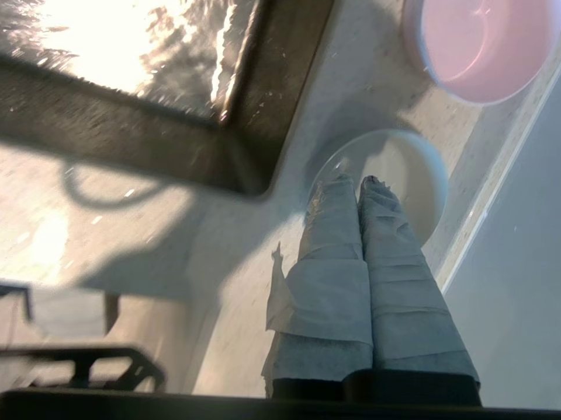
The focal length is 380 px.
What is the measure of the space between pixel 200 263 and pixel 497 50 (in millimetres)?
300

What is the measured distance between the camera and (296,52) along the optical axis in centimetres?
31.1

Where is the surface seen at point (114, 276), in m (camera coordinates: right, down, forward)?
(-0.128, 0.052, 0.306)

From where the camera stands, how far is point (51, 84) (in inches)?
15.88

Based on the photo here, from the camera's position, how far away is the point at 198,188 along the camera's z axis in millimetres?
300

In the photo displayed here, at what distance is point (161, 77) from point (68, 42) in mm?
97

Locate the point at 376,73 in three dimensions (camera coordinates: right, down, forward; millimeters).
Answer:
(75, -106, 285)

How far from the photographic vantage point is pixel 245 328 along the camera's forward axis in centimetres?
35.2

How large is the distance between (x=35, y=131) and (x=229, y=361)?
25.1cm

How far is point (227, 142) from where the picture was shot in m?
0.44

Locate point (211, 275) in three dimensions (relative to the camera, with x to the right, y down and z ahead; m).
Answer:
(-0.056, 0.055, 0.324)

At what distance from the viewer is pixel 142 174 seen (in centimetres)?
28.7

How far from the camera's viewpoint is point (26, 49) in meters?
0.42

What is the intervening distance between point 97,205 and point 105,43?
24.4cm

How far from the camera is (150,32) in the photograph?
442 mm

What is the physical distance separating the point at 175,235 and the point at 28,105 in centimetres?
17.1

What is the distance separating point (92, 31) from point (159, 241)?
10.89 inches

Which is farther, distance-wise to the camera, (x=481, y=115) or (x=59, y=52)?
(x=59, y=52)

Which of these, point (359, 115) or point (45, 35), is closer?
point (359, 115)

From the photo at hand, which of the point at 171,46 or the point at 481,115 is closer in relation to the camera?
the point at 481,115

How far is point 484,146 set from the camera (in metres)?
0.32
